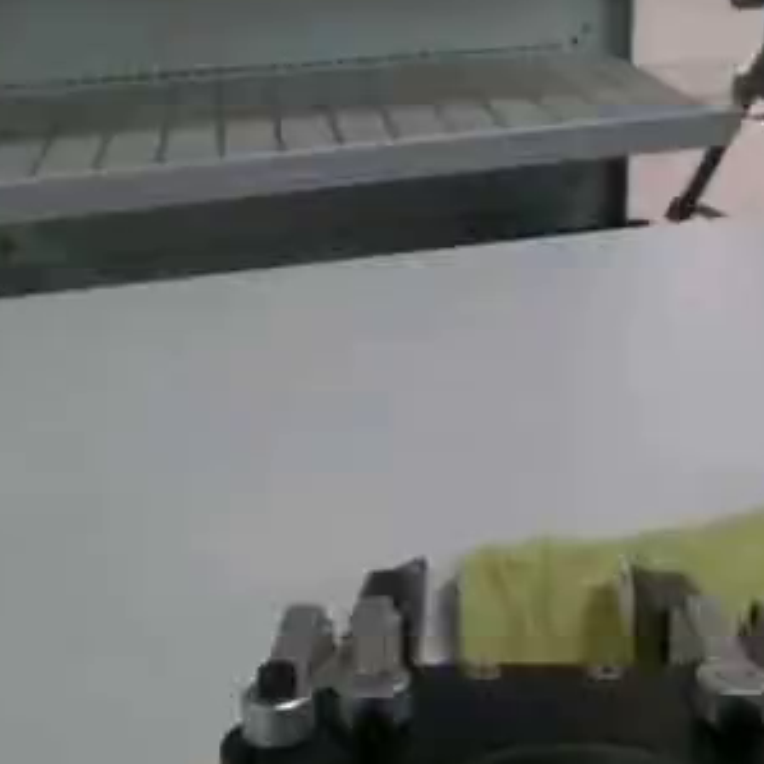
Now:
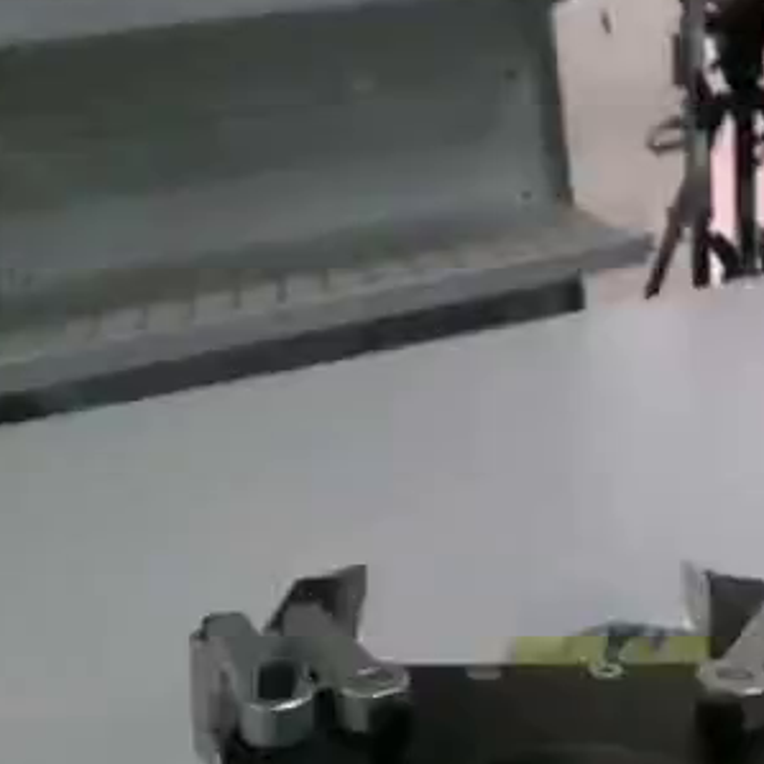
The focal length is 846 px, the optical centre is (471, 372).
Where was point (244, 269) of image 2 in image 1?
[230, 98]
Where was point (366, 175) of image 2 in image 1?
out of view
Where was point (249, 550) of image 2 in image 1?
[233, 636]
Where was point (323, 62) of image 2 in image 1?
out of view
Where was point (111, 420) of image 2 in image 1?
[31, 325]
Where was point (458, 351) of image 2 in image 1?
[541, 268]
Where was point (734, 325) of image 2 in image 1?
out of view
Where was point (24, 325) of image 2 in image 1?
out of view
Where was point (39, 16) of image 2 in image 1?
out of view
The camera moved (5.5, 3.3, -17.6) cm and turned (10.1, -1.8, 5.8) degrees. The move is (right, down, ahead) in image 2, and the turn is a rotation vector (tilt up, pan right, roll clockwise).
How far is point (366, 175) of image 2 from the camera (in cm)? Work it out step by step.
In image 1: out of view, so can't triangulate
Estimated depth ~ 131.8 cm
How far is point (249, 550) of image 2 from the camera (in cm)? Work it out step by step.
In image 1: (233, 636)
Lens distortion: small
Corrected for the turn = (233, 636) rotated by (-10.1, 1.8, -5.8) degrees = (282, 832)
Parallax in y = 832 - 550 = 282 px
Pixels from centre = 832 - 372 = 460 px
Depth = (focal length * move down - pixels from centre * move ahead) / parallax = (846 * 3.3 - 460 * (-17.6)) / 282 = (2791.8 - (-8096)) / 282 = 10887.8 / 282 = 38.6 cm
